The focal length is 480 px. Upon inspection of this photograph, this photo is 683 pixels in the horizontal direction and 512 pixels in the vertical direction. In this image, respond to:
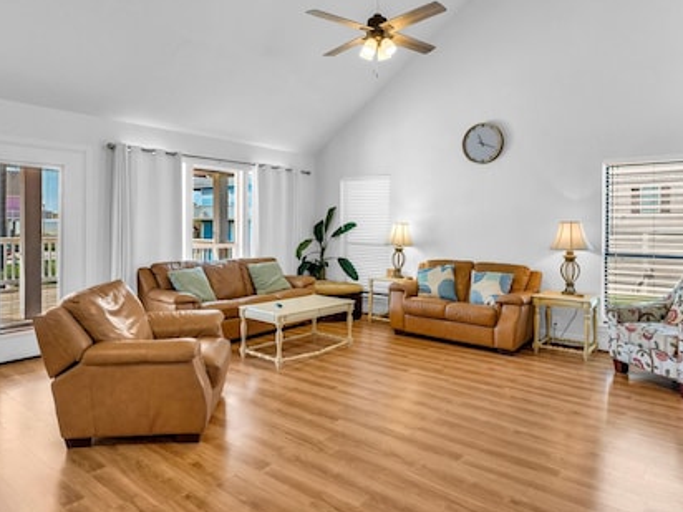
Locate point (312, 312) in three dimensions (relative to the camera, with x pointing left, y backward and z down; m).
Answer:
(0.29, -4.67, 0.54)

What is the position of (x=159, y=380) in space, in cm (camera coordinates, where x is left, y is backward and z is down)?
(108, -288, 73)

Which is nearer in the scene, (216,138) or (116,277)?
(116,277)

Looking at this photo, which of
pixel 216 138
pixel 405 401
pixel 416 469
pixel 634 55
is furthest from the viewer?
pixel 216 138

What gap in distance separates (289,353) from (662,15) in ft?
16.6

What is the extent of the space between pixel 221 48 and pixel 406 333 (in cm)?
384

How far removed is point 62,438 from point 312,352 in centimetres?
248

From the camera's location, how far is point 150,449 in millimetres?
2897

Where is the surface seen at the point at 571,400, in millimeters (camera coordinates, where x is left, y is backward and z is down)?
(-1770, -3768, 1101)

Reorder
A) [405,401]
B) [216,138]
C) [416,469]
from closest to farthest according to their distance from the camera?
[416,469] < [405,401] < [216,138]

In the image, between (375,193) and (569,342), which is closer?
(569,342)

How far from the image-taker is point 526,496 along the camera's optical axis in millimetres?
2427

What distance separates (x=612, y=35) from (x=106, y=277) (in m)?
6.05

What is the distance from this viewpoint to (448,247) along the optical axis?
6232 mm

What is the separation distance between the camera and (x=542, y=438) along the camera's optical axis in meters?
3.08

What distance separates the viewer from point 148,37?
4.27 m

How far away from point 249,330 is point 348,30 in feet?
11.8

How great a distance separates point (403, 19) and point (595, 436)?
2978 mm

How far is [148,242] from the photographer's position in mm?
5602

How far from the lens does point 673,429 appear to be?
10.6 feet

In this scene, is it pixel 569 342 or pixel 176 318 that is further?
pixel 569 342

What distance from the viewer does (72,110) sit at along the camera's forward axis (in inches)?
190

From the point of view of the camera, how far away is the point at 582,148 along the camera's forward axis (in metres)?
5.17
